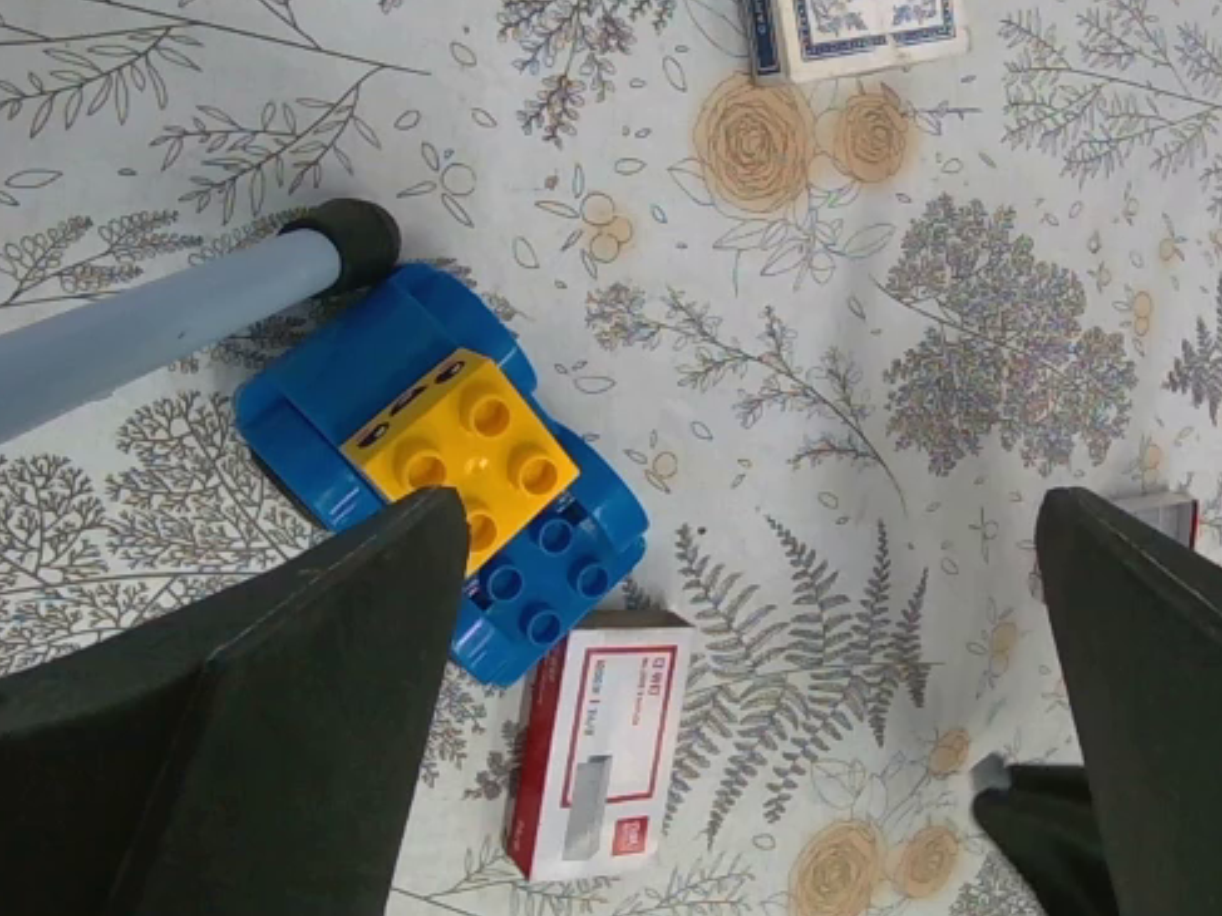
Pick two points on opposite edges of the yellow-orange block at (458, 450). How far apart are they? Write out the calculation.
Actual size ≈ 3.5 cm
Endpoints: (404, 391), (524, 523)
Size in the image = sqrt((524 - 404)^2 + (523 - 391)^2) = 178 px
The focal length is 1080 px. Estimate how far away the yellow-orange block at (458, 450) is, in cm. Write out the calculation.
Distance = focal length * actual size / size in the image = 1080 * 3.5 / 178 = 21.2 cm
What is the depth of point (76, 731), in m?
0.07
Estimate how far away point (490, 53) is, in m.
0.26
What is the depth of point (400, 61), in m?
0.25
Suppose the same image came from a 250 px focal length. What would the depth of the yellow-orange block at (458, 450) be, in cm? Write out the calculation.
Distance = focal length * actual size / size in the image = 250 * 3.5 / 178 = 4.9 cm
